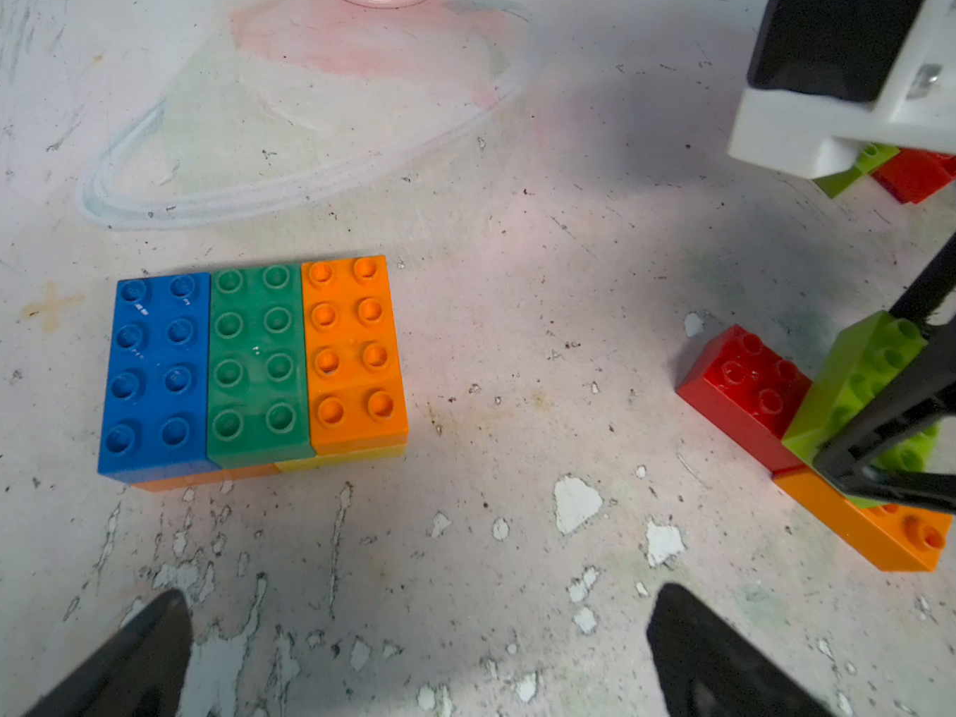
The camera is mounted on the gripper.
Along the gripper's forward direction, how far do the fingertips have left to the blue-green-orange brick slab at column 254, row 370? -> Around 0.073m
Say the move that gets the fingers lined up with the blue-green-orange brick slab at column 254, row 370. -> Left 0.056m, up 0.003m
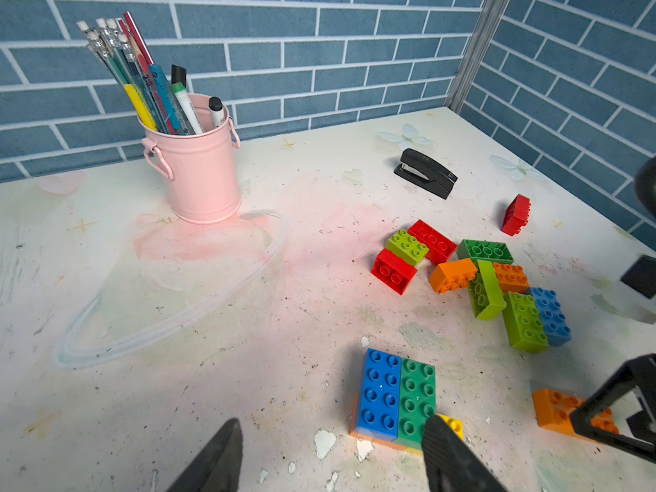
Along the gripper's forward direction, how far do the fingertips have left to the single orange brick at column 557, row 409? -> Around 0.114m
